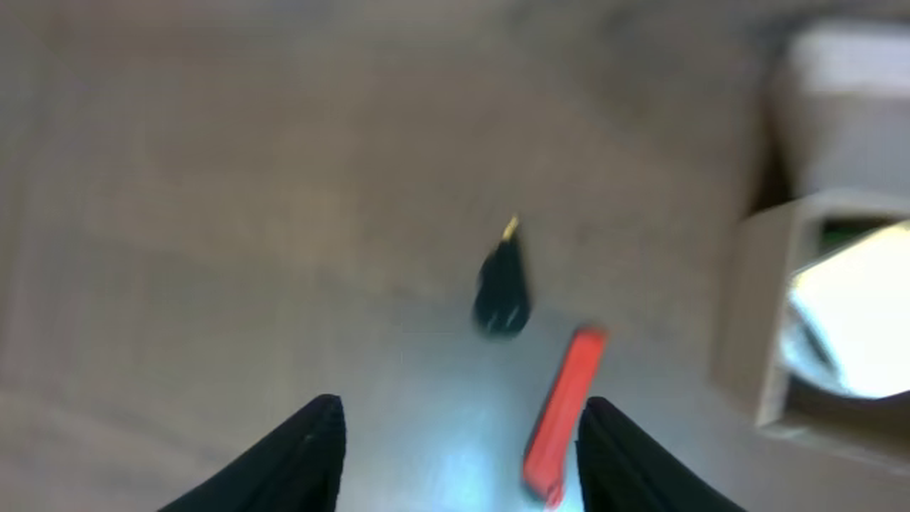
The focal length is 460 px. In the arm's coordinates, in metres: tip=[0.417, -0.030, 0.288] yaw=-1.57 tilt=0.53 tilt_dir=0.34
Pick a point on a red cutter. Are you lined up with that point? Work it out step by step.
Red cutter: at (562, 416)
Going straight down, the gripper lands at: (525, 312)
Error right in the image ~ 0.030 m
Error up in the image ~ -0.084 m
Image right, in the arm's axes = (cos(yaw), sin(yaw)) = (cos(-1.57), sin(-1.57)) = (0.001, -1.000)
Image up, in the arm's axes = (-sin(yaw), cos(yaw)) = (1.000, 0.001)
Move = error right * image right + error up * image up = 0.030 * (0.001, -1.000) + (-0.084) * (1.000, 0.001) = (-0.084, -0.030) m
New position = tip + move = (0.417, -0.030) + (-0.084, -0.030) = (0.333, -0.060) m
Length of the move = sqrt((-0.084)**2 + (-0.030)**2) = 0.089 m
Lined up (within 0.02 m)? 0.089 >= 0.02, so no
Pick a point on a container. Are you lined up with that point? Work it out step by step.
Container: at (761, 313)
Going straight down, the gripper lands at: (525, 312)
Error right in the image ~ 0.158 m
Error up in the image ~ 0.005 m
Image right, in the arm's axes = (cos(yaw), sin(yaw)) = (cos(-1.57), sin(-1.57)) = (0.001, -1.000)
Image up, in the arm's axes = (-sin(yaw), cos(yaw)) = (1.000, 0.001)
Move = error right * image right + error up * image up = 0.158 * (0.001, -1.000) + 0.005 * (1.000, 0.001) = (0.005, -0.158) m
New position = tip + move = (0.417, -0.030) + (0.005, -0.158) = (0.422, -0.188) m
Length of the move = sqrt(0.005**2 + (-0.158)**2) = 0.158 m
Lined up (within 0.02 m)? 0.158 >= 0.02, so no
